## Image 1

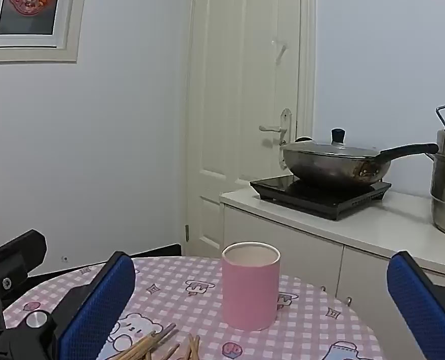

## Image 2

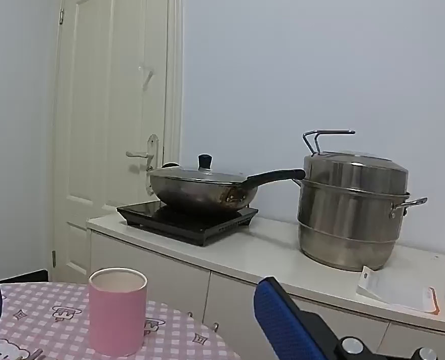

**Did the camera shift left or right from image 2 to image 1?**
left

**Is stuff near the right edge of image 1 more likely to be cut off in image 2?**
no

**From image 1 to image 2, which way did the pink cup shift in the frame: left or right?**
left

